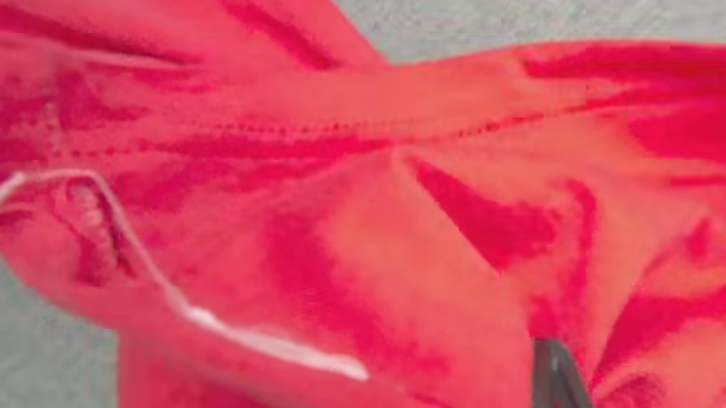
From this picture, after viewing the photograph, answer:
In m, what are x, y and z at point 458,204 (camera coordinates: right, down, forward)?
(0.022, 0.000, 0.151)

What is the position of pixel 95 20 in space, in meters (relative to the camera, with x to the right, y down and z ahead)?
(-0.069, -0.047, 0.195)

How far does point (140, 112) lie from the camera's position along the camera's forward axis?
0.600ft

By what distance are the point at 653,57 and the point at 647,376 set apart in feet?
0.267

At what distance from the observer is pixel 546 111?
0.169 m

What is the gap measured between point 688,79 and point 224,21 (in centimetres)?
12.9

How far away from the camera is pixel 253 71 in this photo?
190 mm

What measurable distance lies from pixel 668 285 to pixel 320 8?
127mm

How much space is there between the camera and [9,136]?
0.588ft

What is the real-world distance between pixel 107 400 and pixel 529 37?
0.522 ft

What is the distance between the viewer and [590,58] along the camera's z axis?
167mm

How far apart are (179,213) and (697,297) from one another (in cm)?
12.4

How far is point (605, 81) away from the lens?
0.168 meters

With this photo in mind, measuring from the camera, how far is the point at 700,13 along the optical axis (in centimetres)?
19.8

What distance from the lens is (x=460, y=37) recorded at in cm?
20.6

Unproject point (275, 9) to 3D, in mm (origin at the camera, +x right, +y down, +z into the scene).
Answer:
(-23, -54, 202)

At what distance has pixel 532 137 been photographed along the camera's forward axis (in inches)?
6.53
